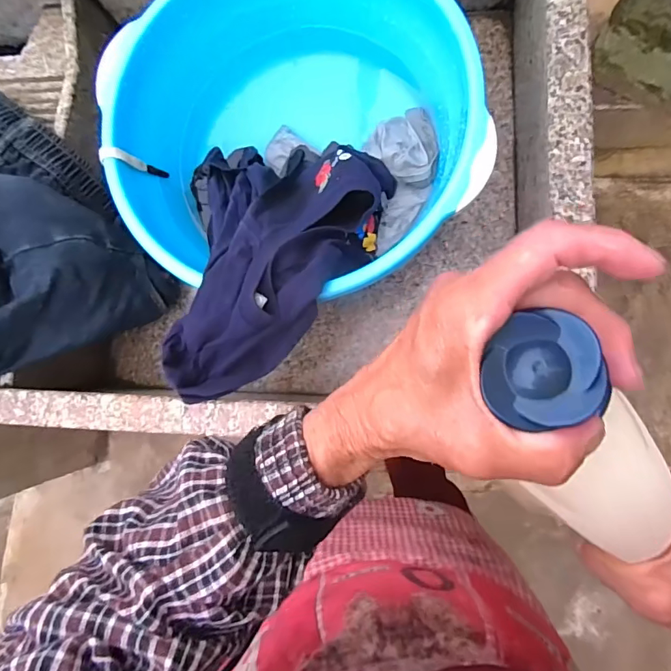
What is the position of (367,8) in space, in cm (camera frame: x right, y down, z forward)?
(4.0, -41.1, 55.3)

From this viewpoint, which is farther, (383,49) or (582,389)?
(383,49)

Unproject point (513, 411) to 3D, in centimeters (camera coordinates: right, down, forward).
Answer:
(6.5, 2.7, 16.8)

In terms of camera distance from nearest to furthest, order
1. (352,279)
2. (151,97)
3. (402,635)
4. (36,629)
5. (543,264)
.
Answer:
(543,264), (36,629), (402,635), (352,279), (151,97)

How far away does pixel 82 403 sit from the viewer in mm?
513

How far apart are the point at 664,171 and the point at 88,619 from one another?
1.42 metres

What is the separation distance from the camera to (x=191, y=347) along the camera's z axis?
0.50 meters

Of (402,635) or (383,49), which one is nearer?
(402,635)

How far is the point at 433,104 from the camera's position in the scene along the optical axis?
582 millimetres

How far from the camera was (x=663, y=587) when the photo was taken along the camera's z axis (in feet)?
0.77

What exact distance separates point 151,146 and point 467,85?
40.8 cm

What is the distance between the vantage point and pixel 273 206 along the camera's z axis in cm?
51.9

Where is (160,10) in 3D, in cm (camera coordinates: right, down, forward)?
(-20.9, -39.0, 53.2)

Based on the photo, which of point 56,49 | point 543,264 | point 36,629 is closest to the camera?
point 543,264

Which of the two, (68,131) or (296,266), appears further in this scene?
(68,131)

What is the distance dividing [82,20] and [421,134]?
505 mm

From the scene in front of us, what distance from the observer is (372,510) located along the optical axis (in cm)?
66.6

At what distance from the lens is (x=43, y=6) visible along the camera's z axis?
2.194 feet

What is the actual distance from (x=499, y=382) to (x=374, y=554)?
1.284 ft

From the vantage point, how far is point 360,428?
195mm

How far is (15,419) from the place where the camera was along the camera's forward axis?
52.1 centimetres

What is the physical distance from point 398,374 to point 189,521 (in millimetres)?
120

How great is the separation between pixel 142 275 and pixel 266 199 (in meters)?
0.20
